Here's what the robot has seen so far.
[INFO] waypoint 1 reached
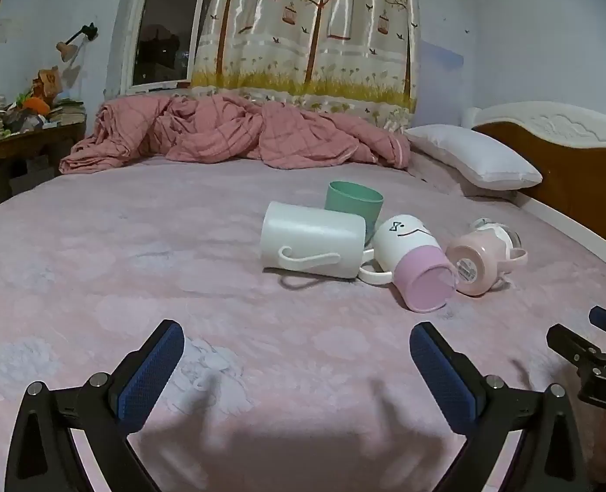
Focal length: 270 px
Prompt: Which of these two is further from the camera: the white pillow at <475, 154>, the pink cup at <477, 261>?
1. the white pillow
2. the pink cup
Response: 1.

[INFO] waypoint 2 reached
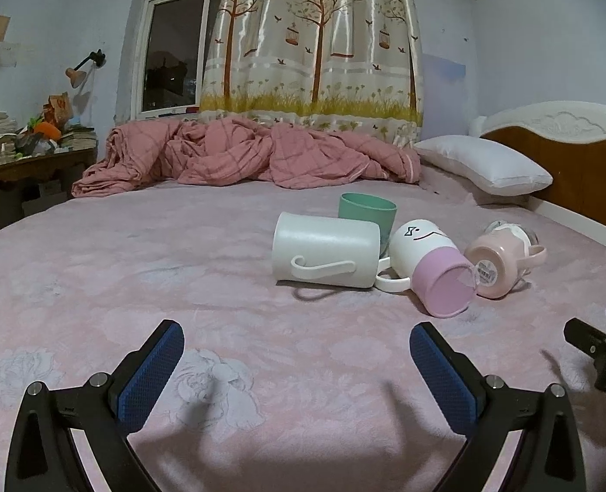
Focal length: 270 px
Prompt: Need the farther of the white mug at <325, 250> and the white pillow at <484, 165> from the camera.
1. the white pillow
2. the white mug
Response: 1.

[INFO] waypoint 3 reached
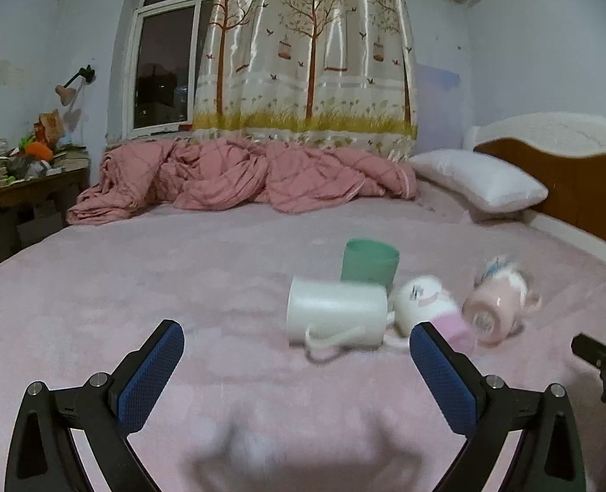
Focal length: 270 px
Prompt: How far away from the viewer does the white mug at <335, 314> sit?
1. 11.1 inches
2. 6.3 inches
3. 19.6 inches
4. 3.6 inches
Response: 1.

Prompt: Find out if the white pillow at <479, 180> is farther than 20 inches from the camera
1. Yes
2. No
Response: 1.

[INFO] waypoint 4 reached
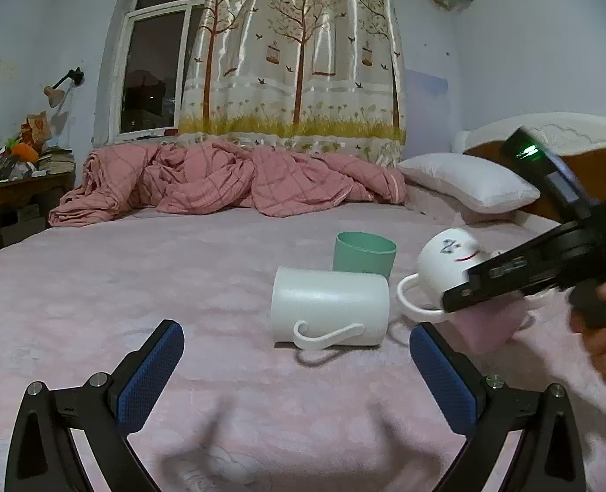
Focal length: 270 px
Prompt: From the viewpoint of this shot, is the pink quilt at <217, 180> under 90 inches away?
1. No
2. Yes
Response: 2.

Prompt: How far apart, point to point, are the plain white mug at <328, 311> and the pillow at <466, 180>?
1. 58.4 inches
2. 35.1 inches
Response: 2.

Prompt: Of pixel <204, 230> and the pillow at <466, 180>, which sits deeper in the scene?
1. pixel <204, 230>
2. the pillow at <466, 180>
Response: 2.

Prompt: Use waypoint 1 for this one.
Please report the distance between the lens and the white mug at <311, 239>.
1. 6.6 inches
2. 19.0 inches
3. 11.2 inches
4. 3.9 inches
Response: 3.

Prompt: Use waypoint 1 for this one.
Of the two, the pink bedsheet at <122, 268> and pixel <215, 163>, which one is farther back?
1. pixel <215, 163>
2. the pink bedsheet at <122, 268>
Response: 1.

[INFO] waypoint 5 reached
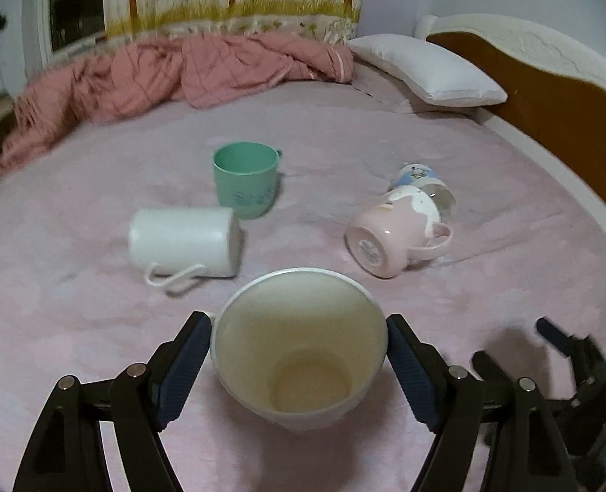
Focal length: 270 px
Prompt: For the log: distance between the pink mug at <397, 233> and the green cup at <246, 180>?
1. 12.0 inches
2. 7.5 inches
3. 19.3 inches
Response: 2.

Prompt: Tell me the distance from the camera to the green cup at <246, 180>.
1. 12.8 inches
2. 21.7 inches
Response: 1.

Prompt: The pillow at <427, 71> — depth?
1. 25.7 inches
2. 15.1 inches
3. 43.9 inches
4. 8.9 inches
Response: 1.

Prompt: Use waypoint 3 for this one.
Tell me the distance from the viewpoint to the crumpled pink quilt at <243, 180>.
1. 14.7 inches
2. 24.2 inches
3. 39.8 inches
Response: 3.

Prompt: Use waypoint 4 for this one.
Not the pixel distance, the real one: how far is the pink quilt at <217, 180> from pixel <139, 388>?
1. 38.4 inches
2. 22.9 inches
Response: 1.

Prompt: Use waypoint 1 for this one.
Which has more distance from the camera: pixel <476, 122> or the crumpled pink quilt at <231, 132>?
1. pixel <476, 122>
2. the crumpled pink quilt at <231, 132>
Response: 1.

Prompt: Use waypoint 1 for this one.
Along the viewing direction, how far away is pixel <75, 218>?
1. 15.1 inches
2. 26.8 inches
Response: 1.

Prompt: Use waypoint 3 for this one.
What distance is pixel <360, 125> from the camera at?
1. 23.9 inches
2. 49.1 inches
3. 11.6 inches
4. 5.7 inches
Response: 2.

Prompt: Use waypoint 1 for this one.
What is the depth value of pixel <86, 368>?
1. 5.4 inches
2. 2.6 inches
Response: 1.

